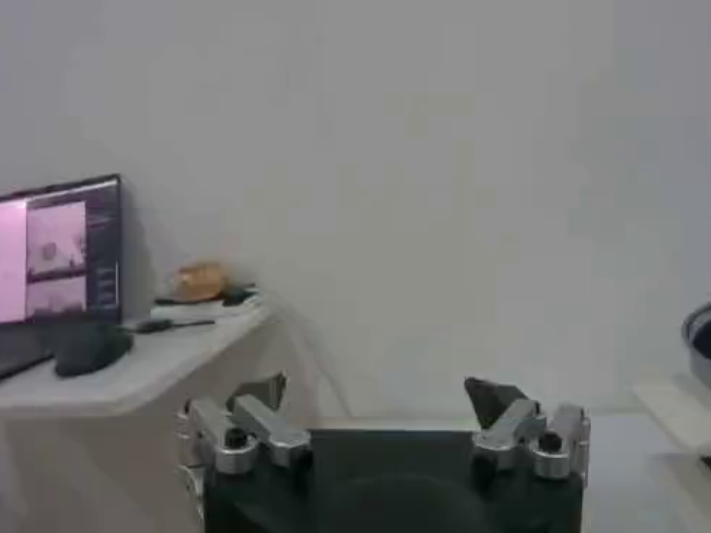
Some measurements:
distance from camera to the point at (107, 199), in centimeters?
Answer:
80.8 cm
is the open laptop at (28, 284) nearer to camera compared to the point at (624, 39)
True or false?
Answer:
False
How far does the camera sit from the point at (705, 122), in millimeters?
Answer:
579 mm
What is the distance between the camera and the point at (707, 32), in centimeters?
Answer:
56.4 cm
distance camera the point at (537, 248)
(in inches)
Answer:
26.1 in
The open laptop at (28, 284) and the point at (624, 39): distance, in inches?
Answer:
39.3 in
